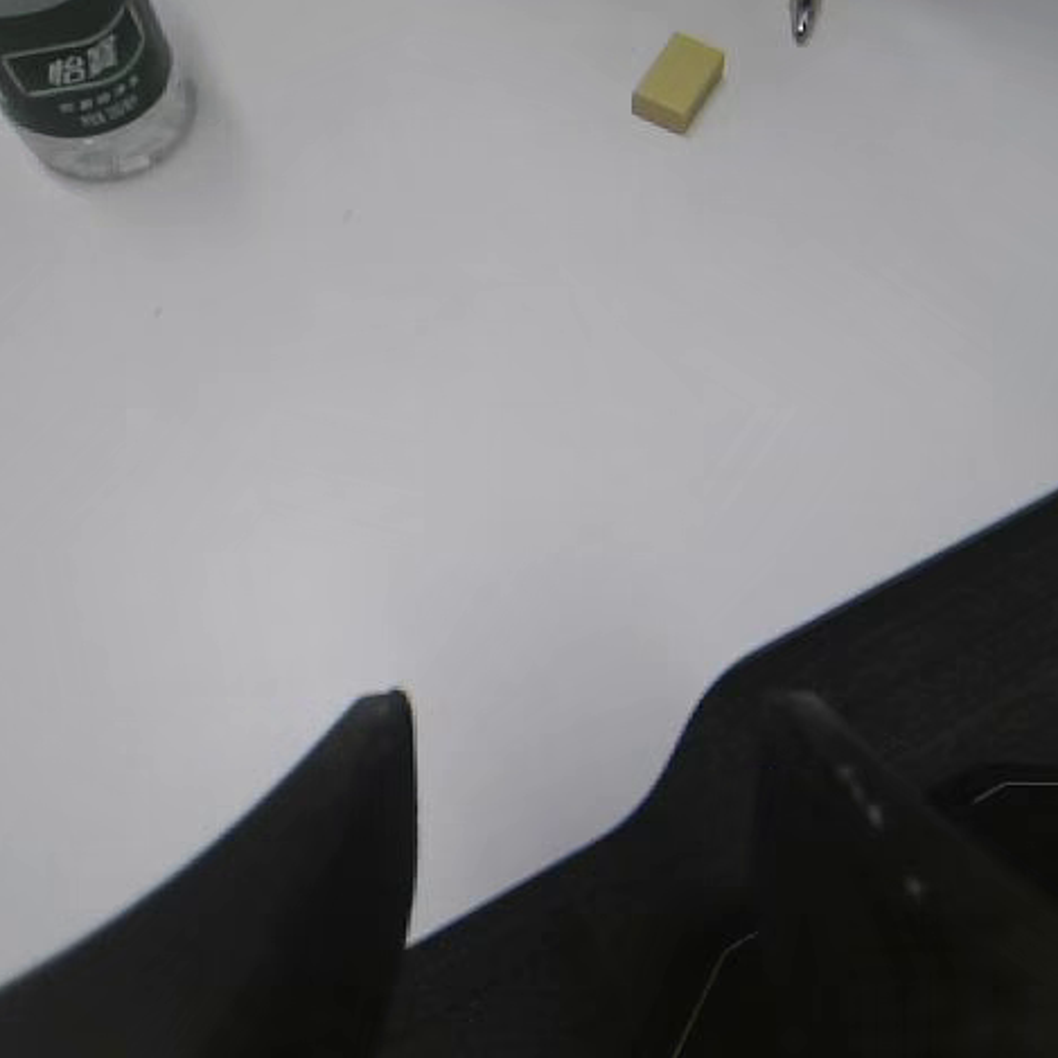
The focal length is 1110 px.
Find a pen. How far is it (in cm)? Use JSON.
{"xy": [801, 25], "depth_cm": 40.7}
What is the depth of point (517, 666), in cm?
31.5
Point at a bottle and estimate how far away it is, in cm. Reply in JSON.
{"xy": [71, 53], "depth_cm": 32.2}
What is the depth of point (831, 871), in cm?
9.2
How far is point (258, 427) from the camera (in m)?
0.34
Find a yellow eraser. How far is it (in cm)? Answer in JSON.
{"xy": [686, 71], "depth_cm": 38.6}
